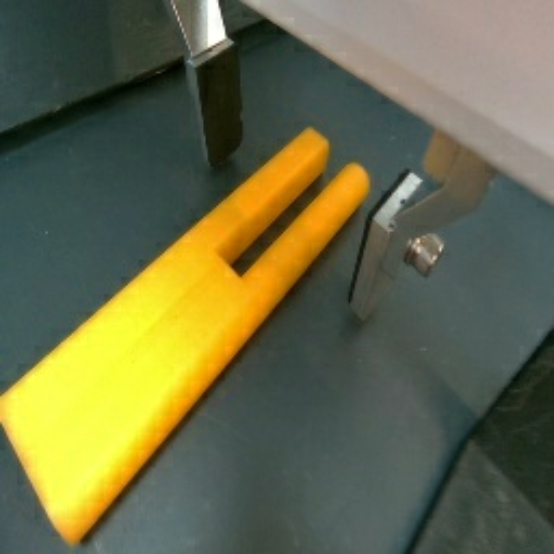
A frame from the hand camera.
[request] Kindly provide the distance between the spot at (531, 503) and the spot at (526, 334). Measure in centimeters.
[reply] 5.8cm
[request] Please give distance of the spot at (306, 53) from the spot at (306, 109). Measure in centimeters.
[reply] 5.2cm
[request] What's farther from the viewpoint: the spot at (83, 156) or the spot at (243, 416)?
[reply] The spot at (83, 156)
